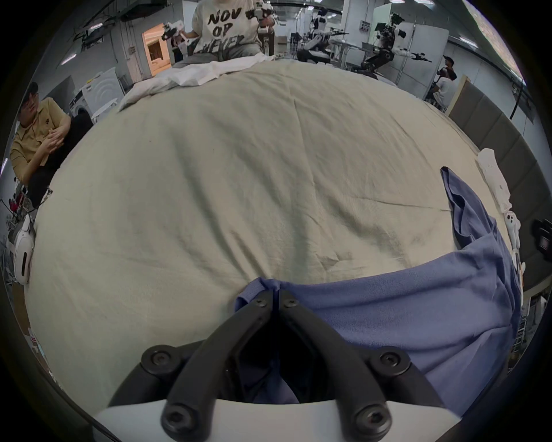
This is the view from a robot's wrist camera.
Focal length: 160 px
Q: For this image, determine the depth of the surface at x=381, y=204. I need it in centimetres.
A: 12.4
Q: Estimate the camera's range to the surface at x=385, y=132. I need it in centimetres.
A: 18.9
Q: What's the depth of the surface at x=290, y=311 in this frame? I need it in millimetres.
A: 78
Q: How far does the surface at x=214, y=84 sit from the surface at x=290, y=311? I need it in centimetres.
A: 43.5
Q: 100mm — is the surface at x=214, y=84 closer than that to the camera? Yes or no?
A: no
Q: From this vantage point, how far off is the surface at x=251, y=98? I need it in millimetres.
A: 212
